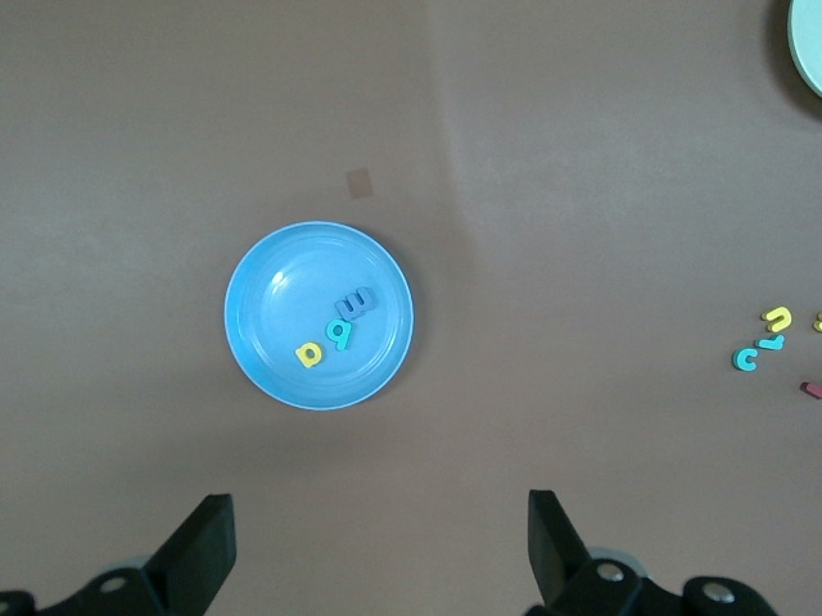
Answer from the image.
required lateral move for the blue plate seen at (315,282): left
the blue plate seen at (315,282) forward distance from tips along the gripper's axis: 0.377 m
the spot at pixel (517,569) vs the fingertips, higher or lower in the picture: lower
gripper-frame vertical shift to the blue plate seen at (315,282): up by 0.062 m
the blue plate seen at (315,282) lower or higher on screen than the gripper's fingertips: higher
